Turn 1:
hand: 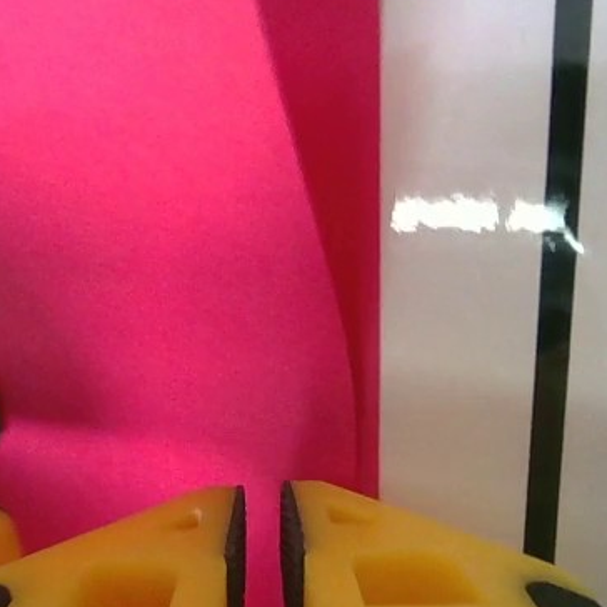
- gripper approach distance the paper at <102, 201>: 0.033 metres
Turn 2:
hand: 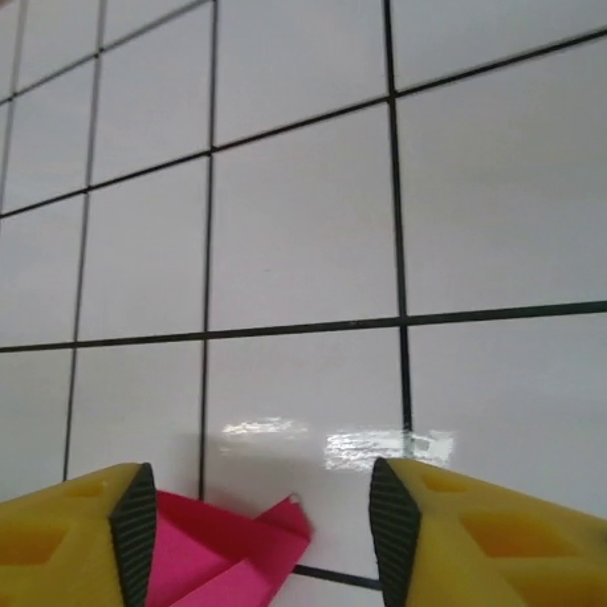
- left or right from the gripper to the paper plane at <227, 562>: left
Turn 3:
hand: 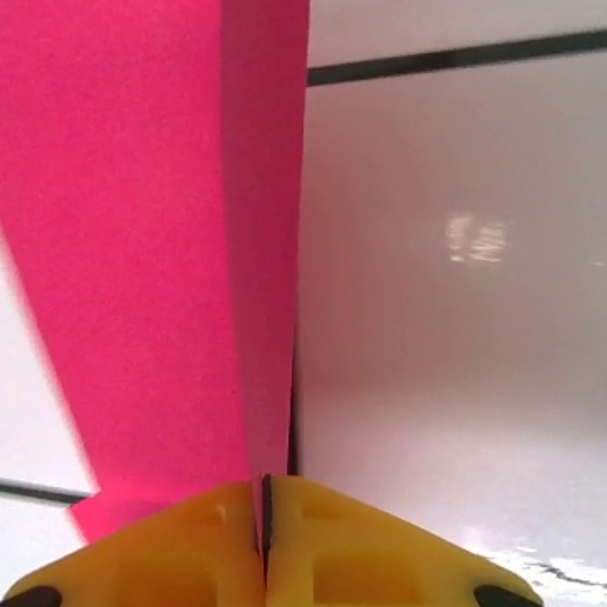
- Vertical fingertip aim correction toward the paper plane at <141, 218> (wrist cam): up
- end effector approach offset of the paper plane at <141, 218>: 0.046 metres
